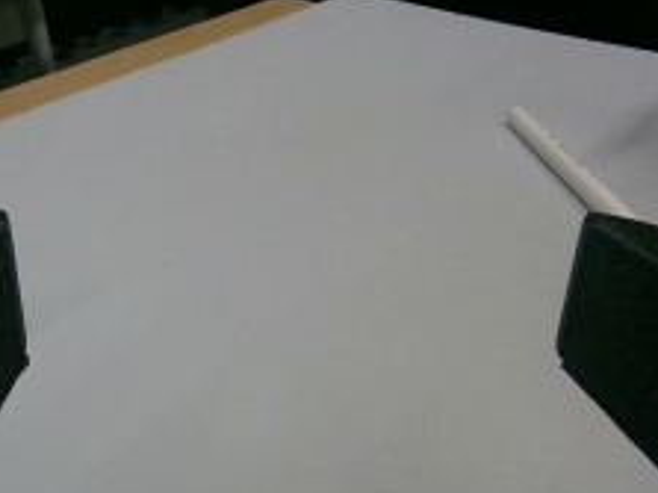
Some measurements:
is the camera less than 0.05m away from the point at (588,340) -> no
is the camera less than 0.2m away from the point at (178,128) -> no
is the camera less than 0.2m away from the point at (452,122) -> no
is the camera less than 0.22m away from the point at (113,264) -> no
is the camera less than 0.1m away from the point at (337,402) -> no
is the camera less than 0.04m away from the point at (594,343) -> no
